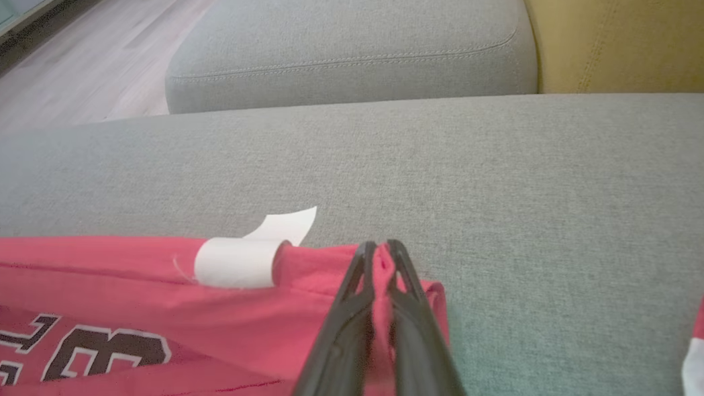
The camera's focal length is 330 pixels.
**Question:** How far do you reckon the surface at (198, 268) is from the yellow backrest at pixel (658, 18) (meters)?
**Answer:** 0.411 metres

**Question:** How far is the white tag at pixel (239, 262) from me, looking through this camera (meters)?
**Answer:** 0.102 metres

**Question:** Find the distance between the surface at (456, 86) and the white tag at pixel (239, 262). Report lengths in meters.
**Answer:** 0.391 metres

